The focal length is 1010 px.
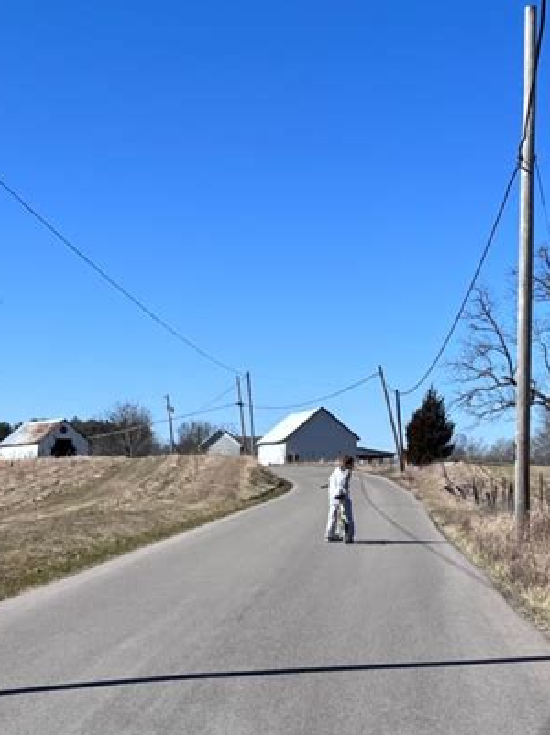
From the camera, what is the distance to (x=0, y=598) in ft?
40.4

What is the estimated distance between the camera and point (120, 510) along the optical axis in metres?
33.8

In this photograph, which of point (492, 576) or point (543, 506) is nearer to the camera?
point (492, 576)

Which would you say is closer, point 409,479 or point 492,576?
point 492,576

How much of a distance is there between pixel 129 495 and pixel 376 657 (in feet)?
127

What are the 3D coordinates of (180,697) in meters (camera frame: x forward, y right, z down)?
(6.97, -0.64, 2.23)

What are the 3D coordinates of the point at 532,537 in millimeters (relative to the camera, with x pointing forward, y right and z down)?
(15364, 3912, 2585)

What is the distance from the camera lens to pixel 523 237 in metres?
17.4

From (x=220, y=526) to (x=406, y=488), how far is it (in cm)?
3032

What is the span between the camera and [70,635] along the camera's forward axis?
9.50 metres

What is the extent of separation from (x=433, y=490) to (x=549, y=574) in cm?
3405

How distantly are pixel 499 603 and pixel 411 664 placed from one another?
154 inches

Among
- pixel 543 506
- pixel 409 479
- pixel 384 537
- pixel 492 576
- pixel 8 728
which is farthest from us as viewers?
pixel 409 479

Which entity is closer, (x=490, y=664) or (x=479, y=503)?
(x=490, y=664)

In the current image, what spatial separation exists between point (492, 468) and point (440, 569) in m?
47.5

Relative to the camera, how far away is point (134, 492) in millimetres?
48946

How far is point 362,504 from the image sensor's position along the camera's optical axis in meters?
37.1

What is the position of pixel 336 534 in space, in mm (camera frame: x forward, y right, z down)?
(21016, 1275, 3447)

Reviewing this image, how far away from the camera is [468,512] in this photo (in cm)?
2756

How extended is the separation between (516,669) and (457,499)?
27636mm

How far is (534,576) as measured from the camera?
1290cm

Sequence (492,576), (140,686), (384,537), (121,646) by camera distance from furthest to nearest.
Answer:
(384,537) > (492,576) > (121,646) > (140,686)

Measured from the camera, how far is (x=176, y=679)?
7544 millimetres
